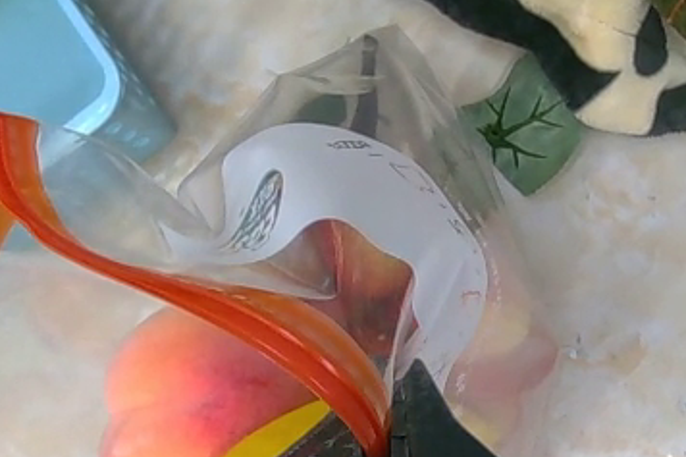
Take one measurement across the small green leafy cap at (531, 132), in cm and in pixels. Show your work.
Real span ≈ 4.9 cm
Edges: (497, 91), (560, 166)
Span in the image = √((560 − 497)² + (166 − 91)²) = 98 px
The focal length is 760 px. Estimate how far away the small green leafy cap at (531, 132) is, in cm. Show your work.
Depth = focal length × real span / span in the image = 760 × 4.9 / 98 = 38.0 cm
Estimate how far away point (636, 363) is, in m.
0.358
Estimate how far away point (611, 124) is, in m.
0.329
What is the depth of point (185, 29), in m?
0.397
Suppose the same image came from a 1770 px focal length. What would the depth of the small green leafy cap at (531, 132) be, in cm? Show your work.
Depth = focal length × real span / span in the image = 1770 × 4.9 / 98 = 88.5 cm
